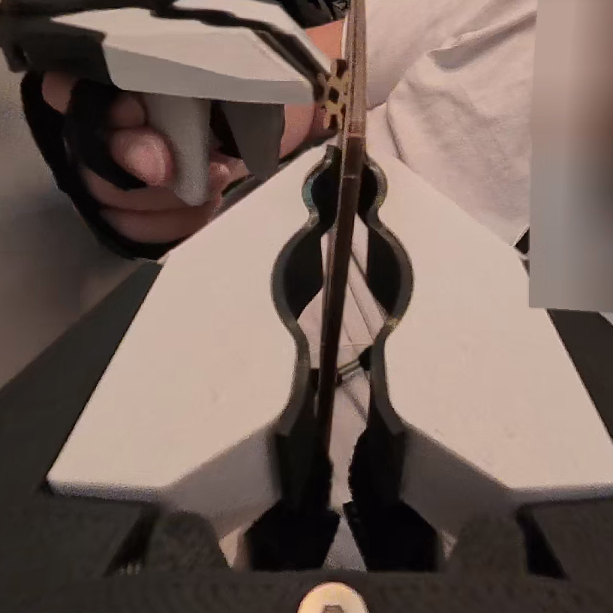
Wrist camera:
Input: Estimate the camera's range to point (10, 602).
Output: Roughly 6.3 centimeters.
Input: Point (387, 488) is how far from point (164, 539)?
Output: Straight line: 2.9 centimeters.
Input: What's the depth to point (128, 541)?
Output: Estimated at 6.7 centimeters.
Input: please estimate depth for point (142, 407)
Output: Around 7.8 centimeters.
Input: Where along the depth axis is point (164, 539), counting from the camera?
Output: 6.5 centimeters from the camera.
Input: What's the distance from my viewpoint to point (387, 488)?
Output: Roughly 8.2 centimeters from the viewpoint.
